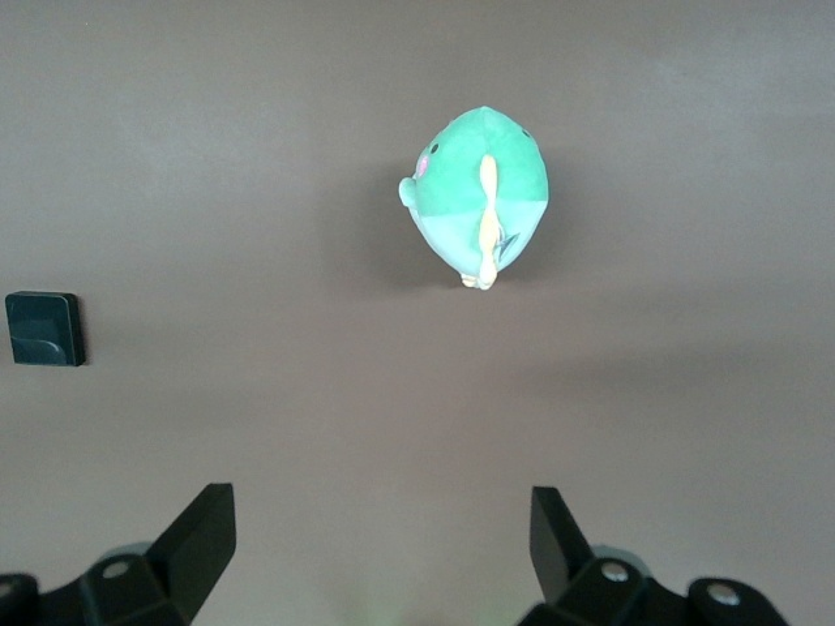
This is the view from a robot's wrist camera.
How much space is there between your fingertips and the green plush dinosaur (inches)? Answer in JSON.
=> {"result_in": 9.8}
